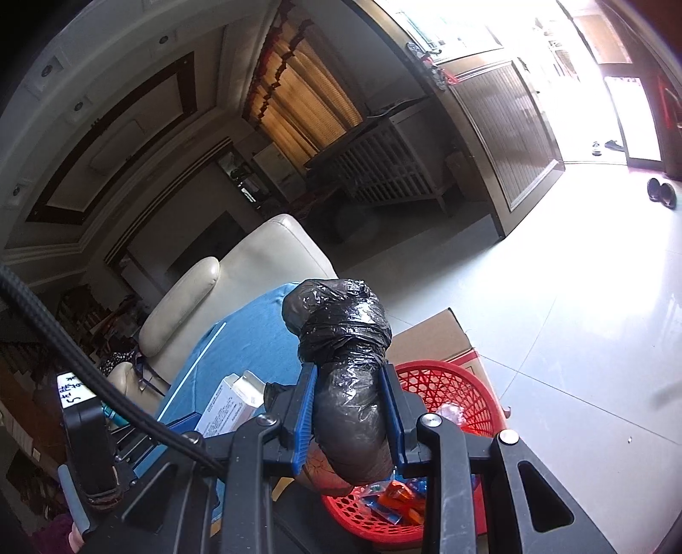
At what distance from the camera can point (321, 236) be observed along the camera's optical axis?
2780 millimetres

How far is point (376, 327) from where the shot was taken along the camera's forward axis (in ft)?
0.443

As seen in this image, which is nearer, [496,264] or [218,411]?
[218,411]

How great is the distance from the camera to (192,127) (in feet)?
10.158

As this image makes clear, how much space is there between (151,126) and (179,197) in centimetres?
157.6

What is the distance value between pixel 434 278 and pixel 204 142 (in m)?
4.573

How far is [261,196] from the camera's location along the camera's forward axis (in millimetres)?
4407

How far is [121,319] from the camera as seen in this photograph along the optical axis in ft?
8.649

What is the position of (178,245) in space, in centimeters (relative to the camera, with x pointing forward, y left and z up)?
(388.6, 295.4, 98.1)

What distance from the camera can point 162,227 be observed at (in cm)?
369.1

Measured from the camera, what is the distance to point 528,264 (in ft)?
3.367

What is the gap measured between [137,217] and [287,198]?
2.800m

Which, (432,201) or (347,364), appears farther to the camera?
(432,201)

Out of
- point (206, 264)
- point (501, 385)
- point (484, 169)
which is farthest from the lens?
point (484, 169)

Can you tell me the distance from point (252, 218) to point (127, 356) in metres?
3.936

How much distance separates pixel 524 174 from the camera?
117.7 cm

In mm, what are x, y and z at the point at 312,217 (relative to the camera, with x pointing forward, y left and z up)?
(2686, 354, 891)

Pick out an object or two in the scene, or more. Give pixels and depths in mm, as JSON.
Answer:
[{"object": "black bag", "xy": [341, 341], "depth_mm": 127}]
